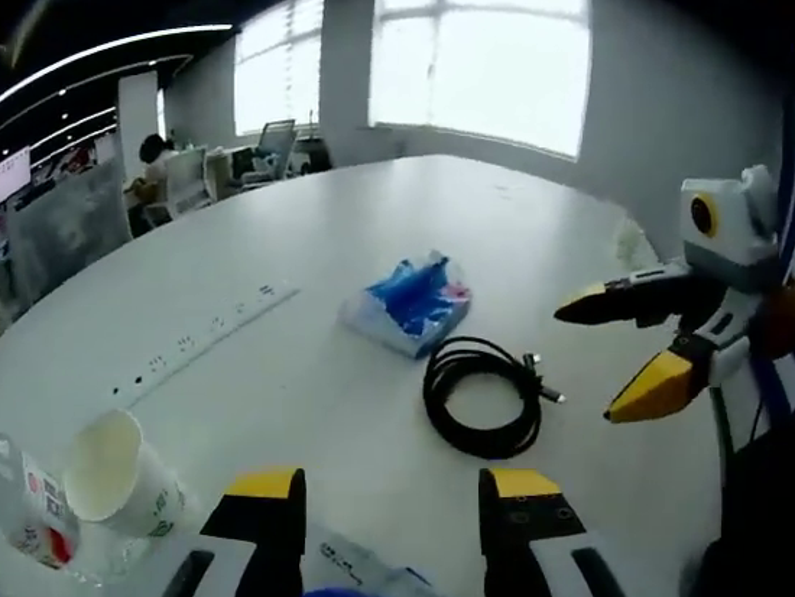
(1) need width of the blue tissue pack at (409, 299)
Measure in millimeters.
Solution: about 85 millimeters
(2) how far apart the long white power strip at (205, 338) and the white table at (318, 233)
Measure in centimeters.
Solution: about 27.5 centimeters
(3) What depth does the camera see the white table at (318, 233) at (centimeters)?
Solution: about 49.4 centimeters
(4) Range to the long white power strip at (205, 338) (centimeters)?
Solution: about 29.5 centimeters
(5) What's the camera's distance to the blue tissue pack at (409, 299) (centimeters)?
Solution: about 31.4 centimeters
